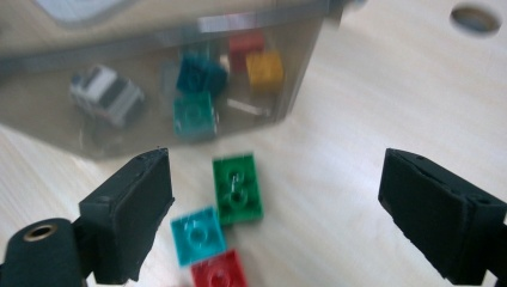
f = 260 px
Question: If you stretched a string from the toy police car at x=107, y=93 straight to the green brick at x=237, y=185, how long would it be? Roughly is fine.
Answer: Close to 10 centimeters.

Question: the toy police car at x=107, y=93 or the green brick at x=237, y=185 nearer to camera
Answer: Going with the toy police car.

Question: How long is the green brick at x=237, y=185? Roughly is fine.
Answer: It's 5 centimeters long.

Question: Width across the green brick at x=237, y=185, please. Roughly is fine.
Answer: roughly 3 centimeters

